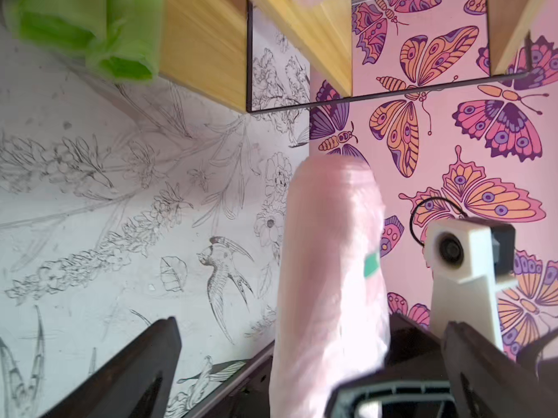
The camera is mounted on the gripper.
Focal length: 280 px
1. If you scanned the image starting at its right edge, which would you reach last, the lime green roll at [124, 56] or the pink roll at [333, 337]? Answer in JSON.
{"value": "the lime green roll"}
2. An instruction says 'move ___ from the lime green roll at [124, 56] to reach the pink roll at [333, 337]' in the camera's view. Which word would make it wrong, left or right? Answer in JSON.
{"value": "left"}
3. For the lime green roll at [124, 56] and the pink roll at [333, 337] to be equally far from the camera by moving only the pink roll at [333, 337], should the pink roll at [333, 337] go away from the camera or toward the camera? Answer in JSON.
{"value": "away from the camera"}
